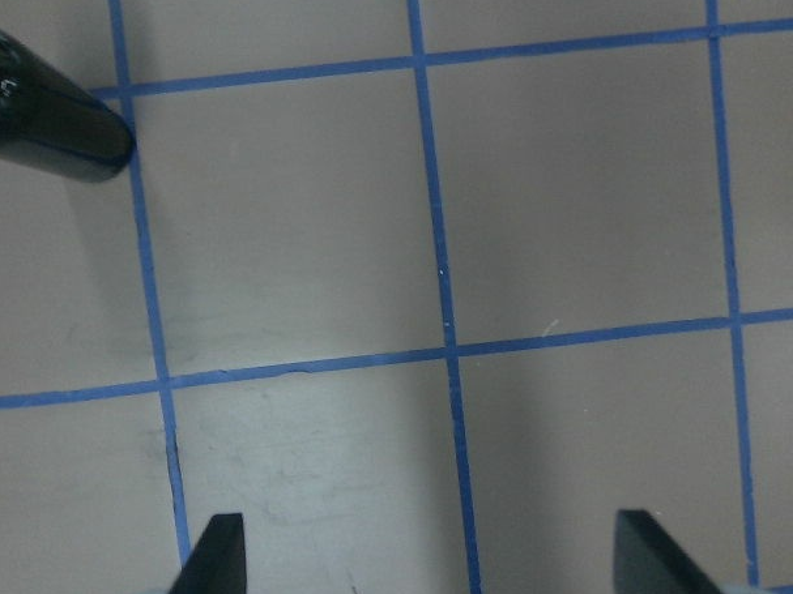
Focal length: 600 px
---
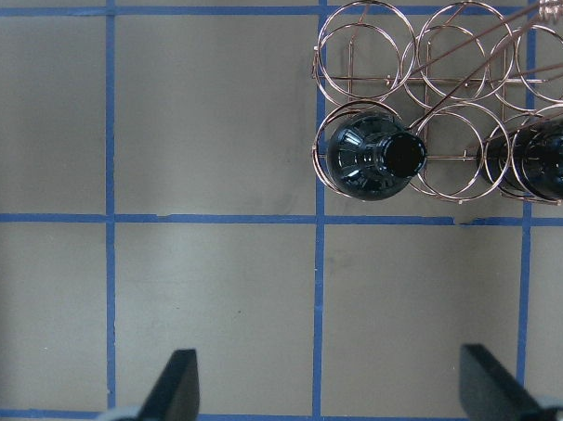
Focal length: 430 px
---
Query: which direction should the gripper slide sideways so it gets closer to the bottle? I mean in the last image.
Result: right
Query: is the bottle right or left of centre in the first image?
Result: left
